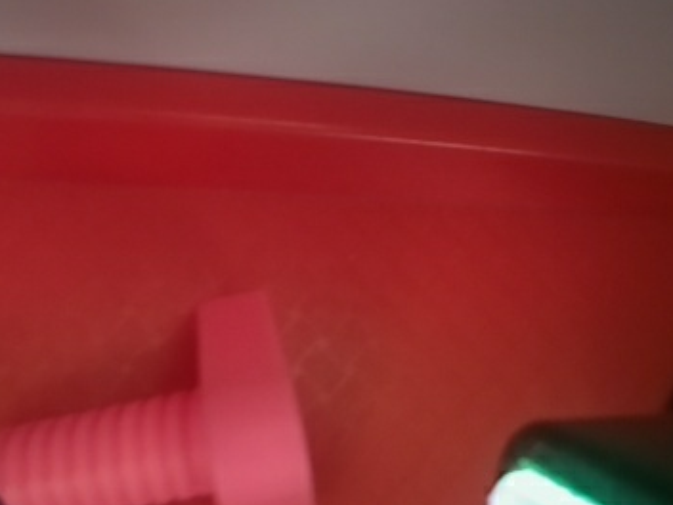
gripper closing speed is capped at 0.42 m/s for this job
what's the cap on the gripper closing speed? 0.42 m/s
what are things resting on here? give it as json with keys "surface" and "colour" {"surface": "tray or shallow bin with a raised edge", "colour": "red"}
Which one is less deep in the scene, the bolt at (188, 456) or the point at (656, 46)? The bolt at (188, 456)
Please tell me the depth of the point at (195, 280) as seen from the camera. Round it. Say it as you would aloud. Thirteen centimetres
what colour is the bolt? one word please pink
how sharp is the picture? soft and a bit blurry
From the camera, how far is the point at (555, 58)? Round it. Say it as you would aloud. Thirteen centimetres
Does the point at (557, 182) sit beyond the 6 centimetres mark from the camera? Yes
